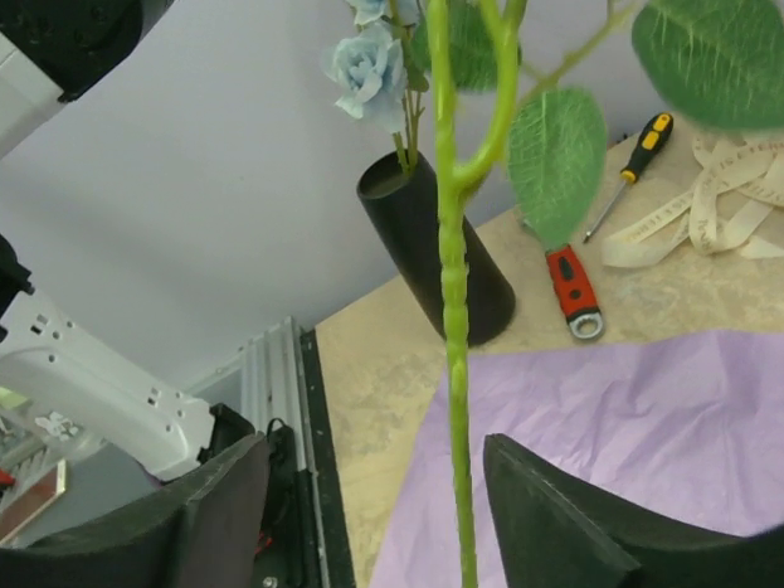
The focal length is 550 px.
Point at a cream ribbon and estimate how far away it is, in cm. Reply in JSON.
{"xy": [754, 169], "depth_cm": 55.5}
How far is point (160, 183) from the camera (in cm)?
65.5
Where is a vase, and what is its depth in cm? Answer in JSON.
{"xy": [399, 198], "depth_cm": 48.1}
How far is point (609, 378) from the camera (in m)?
0.49
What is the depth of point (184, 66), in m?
0.58
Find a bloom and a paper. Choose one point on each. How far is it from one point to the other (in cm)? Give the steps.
Bloom: pixel (365, 59), depth ≈ 38.7 cm
Paper: pixel (725, 424), depth ≈ 41.7 cm
Gap across the image ≈ 38.4 cm
Depth gap = 41.7 - 38.7 = 3.0 cm
Straight-line distance = √(gap across the image² + depth gap²) = √(38.4² + 3.0²) = 38.5 cm
